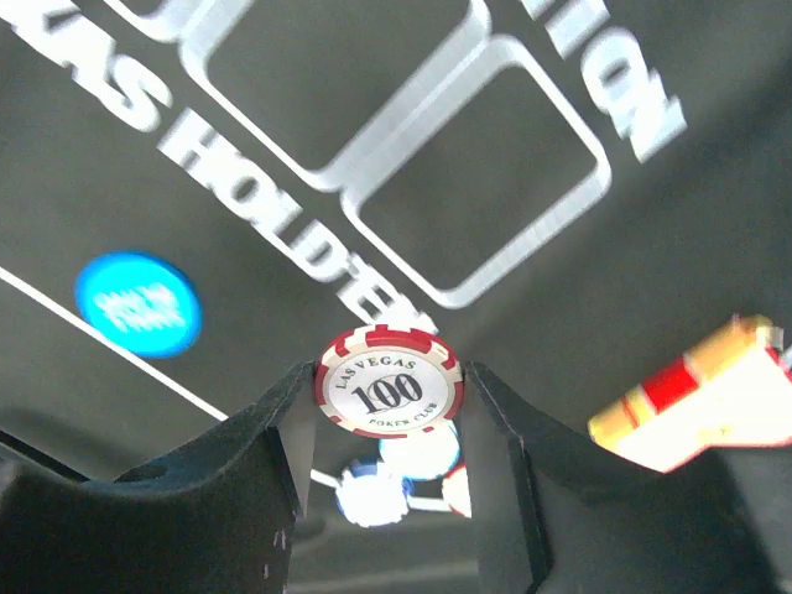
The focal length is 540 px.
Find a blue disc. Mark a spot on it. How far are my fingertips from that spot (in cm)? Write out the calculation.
Where the fingertips would meet: at (391, 371), depth ≈ 14.9 cm
Blue disc: at (136, 297), depth ≈ 23.6 cm
Forward = object depth - fingertip depth = 23.6 - 14.9 = 8.7 cm
Right of the fingertips ≈ -11.4 cm
Down from the fingertips ≈ -2.1 cm
Total distance = sqrt(forward^2 + right^2 + down^2) = sqrt(8.7^2 + (-11.4)^2 + (-2.1)^2) = 14.5 cm
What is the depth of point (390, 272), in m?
0.239
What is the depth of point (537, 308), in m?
0.251
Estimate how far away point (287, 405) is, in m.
0.111
